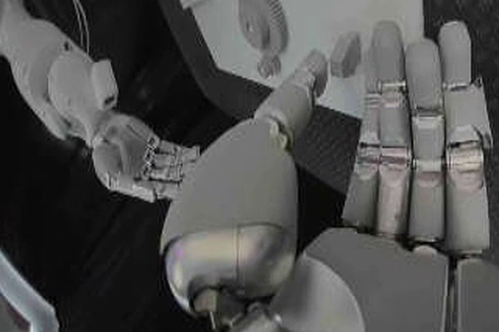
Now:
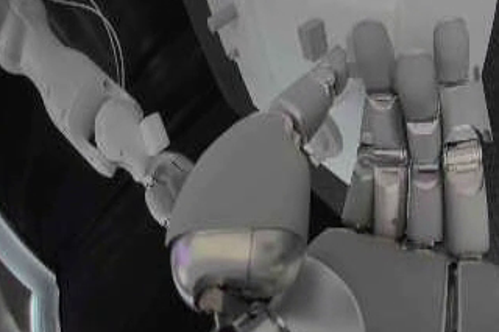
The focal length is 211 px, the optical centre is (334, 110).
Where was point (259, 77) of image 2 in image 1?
[209, 7]
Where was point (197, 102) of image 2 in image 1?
[186, 114]
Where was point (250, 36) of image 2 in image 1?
out of view
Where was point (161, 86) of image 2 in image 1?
[147, 99]
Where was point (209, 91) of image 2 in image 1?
[198, 102]
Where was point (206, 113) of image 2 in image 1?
[196, 126]
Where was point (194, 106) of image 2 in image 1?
[183, 119]
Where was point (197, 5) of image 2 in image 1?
out of view
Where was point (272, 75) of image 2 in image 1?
out of view
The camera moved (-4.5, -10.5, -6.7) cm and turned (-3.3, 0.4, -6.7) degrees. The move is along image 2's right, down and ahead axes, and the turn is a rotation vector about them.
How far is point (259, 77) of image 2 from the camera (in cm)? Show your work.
Match in image 1: (209, 7)
Lens distortion: too large to triangulate
Depth ≈ 30.2 cm
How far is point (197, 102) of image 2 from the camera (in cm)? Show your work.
Match in image 1: (186, 114)
Lens distortion: too large to triangulate
Depth ≈ 115.3 cm
